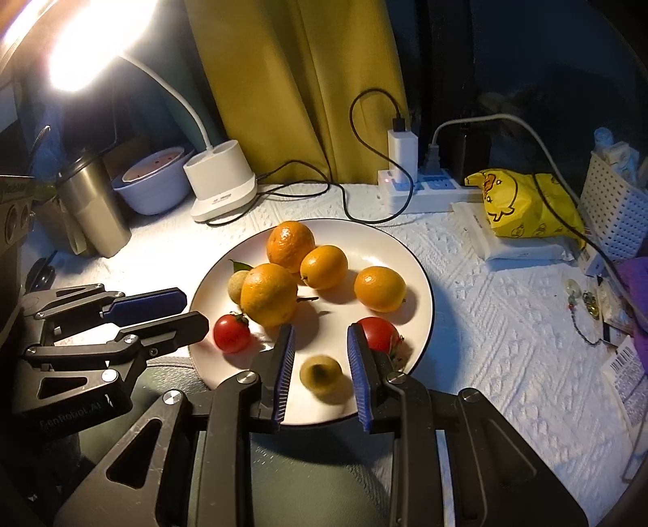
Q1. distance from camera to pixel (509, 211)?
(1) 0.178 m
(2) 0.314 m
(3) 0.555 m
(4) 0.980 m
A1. (1) 0.178 m

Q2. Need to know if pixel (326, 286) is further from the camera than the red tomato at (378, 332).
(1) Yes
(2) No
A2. (1) Yes

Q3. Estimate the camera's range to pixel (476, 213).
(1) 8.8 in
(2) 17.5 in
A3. (1) 8.8 in

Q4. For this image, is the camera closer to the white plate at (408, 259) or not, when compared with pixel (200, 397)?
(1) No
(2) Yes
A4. (1) No

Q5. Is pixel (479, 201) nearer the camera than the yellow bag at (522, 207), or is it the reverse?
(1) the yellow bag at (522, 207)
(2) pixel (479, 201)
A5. (1) the yellow bag at (522, 207)

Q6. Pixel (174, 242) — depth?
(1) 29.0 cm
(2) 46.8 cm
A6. (1) 29.0 cm

